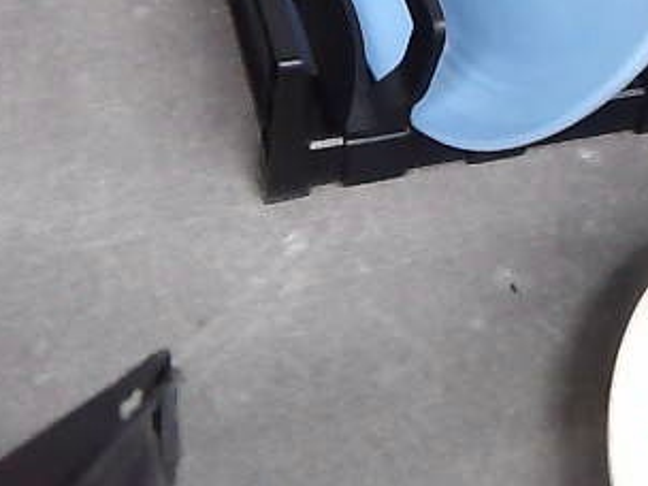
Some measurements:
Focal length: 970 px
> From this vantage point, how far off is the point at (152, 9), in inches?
15.5 in
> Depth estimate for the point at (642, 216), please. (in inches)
14.5 in
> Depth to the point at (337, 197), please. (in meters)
0.360 m
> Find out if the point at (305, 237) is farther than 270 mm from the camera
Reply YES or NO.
YES
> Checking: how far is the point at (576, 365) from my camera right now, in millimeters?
337 mm
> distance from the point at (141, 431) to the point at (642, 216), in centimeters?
29.5 cm
